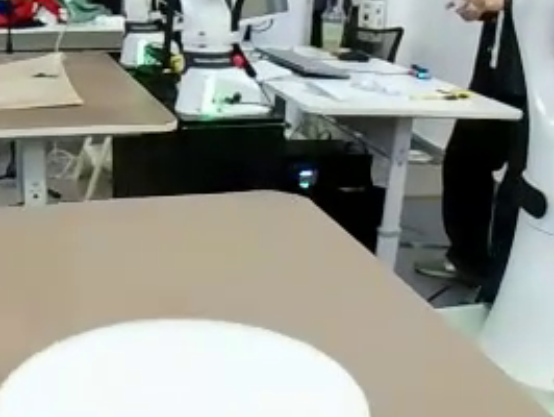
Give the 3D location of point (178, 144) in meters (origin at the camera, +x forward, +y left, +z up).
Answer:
(1.801, 0.237, 0.154)

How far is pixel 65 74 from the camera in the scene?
79.89 inches

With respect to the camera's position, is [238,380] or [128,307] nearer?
[238,380]

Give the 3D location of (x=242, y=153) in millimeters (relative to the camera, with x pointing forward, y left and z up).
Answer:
(1797, 82, 132)

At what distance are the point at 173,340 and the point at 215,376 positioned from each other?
0.01 meters

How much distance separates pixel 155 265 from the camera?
1.831 ft

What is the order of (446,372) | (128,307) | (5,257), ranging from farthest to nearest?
1. (5,257)
2. (128,307)
3. (446,372)

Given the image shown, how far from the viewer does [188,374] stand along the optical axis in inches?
4.03

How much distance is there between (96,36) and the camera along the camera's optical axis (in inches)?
134.16

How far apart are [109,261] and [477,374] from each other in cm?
28.8

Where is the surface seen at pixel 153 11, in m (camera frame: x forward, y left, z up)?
(2.373, 0.398, 0.643)

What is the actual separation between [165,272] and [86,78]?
1534 millimetres

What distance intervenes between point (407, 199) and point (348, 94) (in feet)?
6.39

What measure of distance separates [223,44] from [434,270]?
155.3 centimetres

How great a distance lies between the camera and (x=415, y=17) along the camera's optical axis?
429.8cm

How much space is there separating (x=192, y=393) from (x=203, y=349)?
0.037ft

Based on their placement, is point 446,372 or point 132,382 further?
point 446,372

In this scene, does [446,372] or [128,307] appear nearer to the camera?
[446,372]

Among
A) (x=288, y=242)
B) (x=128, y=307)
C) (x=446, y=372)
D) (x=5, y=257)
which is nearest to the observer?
(x=446, y=372)

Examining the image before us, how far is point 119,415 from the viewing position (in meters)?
0.09

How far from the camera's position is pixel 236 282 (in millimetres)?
539

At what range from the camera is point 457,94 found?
198.6 cm

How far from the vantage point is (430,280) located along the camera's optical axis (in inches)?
109.98
